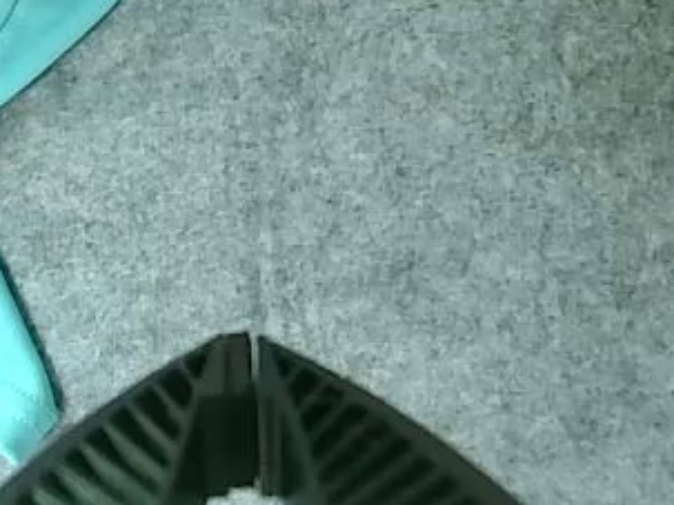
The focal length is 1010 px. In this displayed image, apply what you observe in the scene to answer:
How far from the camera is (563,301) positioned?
0.238 meters

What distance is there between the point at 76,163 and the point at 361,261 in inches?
2.96

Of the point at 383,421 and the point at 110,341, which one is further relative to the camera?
the point at 110,341

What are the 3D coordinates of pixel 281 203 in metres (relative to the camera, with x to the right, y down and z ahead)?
(-0.013, -0.012, 0.243)

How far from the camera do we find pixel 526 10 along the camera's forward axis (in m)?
0.232

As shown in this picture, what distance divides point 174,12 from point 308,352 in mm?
88

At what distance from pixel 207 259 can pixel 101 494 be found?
0.145 metres

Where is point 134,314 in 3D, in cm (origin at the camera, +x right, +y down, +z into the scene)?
(-5.0, 1.5, 25.0)

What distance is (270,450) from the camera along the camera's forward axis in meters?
0.124

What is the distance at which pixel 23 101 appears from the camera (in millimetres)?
247

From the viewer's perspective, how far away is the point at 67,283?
252mm

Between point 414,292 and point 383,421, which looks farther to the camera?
point 414,292

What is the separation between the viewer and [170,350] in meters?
0.248

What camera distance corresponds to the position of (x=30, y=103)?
9.74 inches

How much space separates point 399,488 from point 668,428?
148mm

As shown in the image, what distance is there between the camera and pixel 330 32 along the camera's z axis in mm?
237

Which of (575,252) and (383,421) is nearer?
(383,421)

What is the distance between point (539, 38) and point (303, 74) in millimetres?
55

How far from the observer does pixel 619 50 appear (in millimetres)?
231

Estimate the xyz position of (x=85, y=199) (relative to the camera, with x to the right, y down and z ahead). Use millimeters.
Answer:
(-63, -13, 249)

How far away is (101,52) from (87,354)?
2.97 inches
